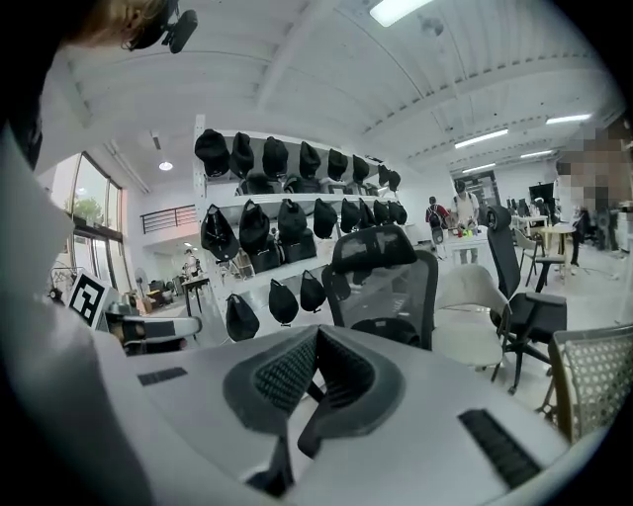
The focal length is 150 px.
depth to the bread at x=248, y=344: no bread visible
chair (x, y): x=381, y=278
depth offset the surface at x=373, y=181 relative to the surface at x=380, y=237: 1.08 metres
